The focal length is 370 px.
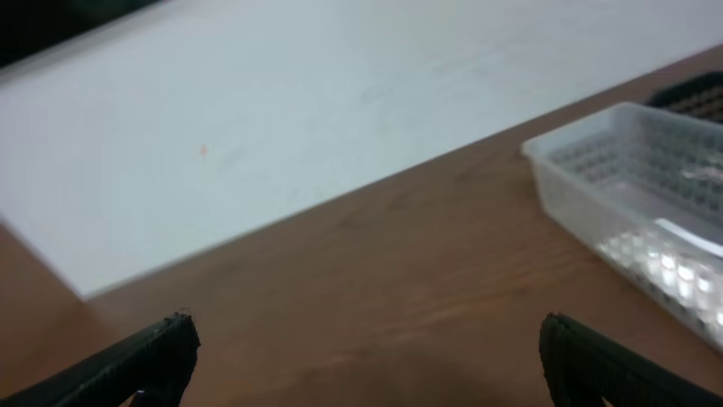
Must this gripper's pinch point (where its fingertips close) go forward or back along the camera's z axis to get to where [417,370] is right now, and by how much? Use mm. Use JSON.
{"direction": "forward", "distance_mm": 226}

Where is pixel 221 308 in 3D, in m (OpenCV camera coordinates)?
(-0.197, 0.144, 0.507)

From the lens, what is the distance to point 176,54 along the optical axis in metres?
0.524

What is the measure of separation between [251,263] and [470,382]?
0.391 metres

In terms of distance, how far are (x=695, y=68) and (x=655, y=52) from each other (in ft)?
0.201

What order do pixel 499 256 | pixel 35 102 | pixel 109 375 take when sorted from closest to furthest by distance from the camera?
pixel 109 375 → pixel 499 256 → pixel 35 102

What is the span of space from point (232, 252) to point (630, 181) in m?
0.584

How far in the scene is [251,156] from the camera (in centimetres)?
60.4

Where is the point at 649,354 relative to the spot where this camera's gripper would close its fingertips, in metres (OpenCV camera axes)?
(0.208, 0.076, 0.169)

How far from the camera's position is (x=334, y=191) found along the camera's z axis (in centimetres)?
65.1

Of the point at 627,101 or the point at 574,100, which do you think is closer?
the point at 627,101

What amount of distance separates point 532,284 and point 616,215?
103 mm

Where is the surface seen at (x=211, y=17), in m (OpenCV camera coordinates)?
(-0.213, -0.261, 0.509)

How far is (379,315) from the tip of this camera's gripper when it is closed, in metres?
0.308

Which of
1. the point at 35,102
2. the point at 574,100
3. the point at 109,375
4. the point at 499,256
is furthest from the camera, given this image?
the point at 574,100

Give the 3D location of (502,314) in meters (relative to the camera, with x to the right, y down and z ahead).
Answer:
(0.128, 0.102, 0.338)

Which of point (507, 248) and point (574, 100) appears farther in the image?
point (574, 100)

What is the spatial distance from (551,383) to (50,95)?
70.1 centimetres

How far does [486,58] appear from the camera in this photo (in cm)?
57.5

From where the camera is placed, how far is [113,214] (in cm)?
62.3

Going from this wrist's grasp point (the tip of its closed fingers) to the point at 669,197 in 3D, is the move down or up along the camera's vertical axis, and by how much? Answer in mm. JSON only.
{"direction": "up", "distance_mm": 41}

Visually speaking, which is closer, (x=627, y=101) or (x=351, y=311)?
(x=351, y=311)

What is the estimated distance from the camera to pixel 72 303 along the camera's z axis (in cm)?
67.3

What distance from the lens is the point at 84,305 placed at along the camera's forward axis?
26.30 inches

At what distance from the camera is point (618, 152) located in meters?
0.410

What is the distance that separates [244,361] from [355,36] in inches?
18.02

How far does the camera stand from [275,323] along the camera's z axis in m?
0.441
